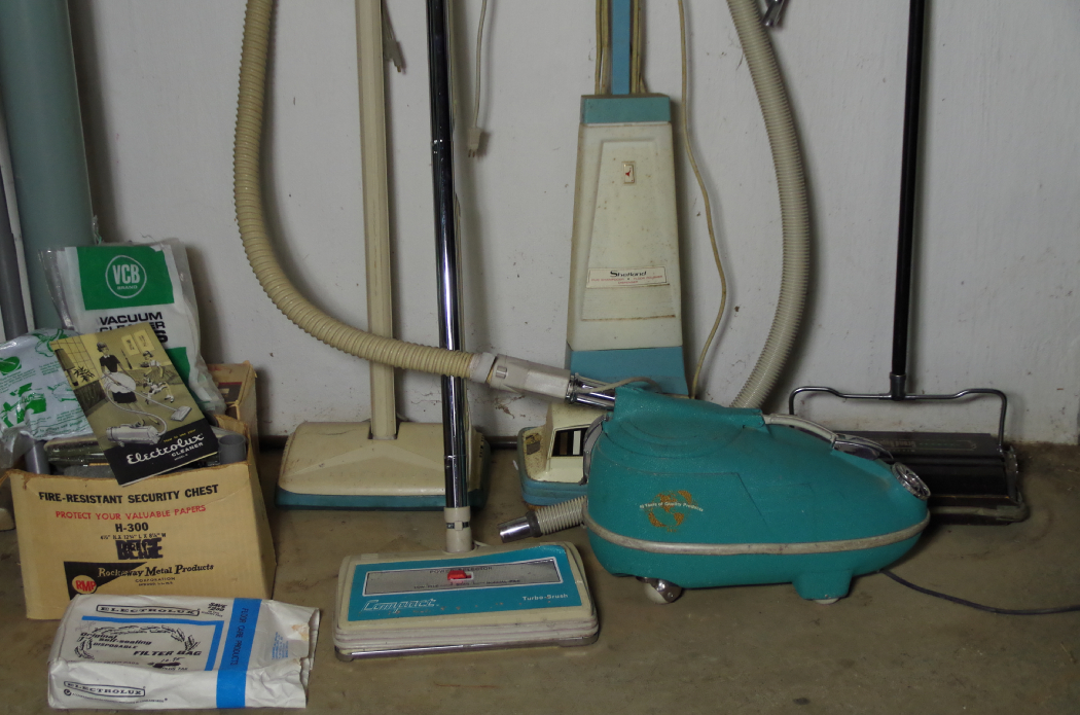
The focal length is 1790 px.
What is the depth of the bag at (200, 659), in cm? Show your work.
Opposite edges: (50, 651), (315, 651)
True span ~ 34.9 cm
Apparent span = 315 - 50 = 265 px
Distance from the camera = focal length * true span / apparent span = 1790 * 34.9 / 265 = 235.7 cm
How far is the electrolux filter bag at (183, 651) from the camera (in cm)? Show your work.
Opposite edges: (50, 651), (314, 651)
True span ~ 34.8 cm
Apparent span = 314 - 50 = 264 px
Distance from the camera = focal length * true span / apparent span = 1790 * 34.8 / 264 = 236.0 cm
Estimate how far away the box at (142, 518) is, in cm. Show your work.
Opposite edges: (18, 550), (266, 515)
True span ~ 35.0 cm
Apparent span = sqrt((266 - 18)**2 + (550 - 515)**2) = 250 px
Distance from the camera = focal length * true span / apparent span = 1790 * 35.0 / 250 = 250.6 cm
